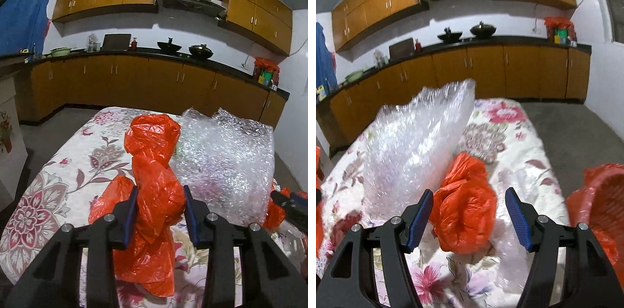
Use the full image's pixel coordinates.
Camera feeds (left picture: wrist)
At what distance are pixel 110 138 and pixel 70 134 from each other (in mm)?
1147

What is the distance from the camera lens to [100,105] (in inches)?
67.74

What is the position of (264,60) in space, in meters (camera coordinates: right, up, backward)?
(1.646, 1.440, -1.375)

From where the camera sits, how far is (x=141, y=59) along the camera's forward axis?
135.0cm

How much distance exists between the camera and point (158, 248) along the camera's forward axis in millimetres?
92

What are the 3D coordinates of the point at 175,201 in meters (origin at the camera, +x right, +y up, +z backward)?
(0.014, -0.031, -0.092)

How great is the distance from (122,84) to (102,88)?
10.12 inches

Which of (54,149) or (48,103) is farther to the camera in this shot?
(48,103)

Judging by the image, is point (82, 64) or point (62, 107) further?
point (62, 107)

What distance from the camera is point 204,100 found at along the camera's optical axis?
5.074 feet

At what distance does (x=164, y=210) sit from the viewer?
0.089 m

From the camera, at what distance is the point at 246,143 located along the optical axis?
0.724 ft

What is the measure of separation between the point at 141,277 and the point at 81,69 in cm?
198.0

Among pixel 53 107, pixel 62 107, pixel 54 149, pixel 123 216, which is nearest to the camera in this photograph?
pixel 123 216

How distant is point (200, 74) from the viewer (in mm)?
1379

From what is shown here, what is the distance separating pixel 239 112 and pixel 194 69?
784 mm

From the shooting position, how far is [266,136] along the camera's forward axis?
20.8 centimetres
